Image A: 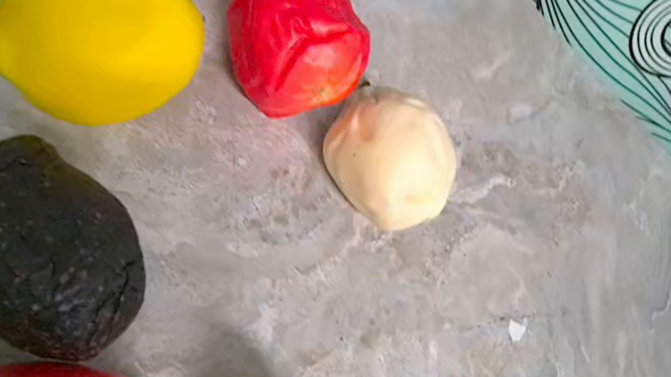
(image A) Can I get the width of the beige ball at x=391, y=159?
7.5 centimeters.
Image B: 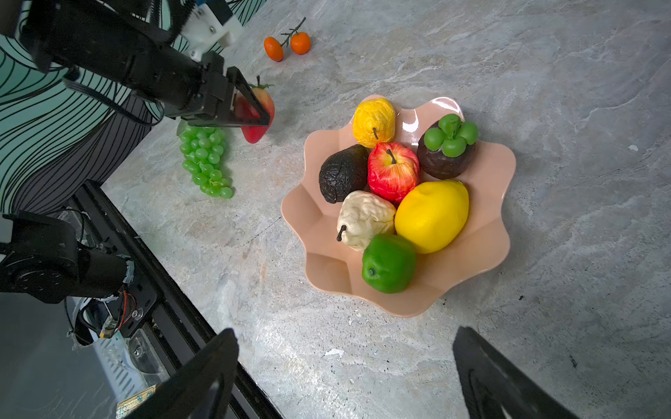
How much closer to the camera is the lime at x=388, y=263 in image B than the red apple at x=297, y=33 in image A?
7.1 centimeters.
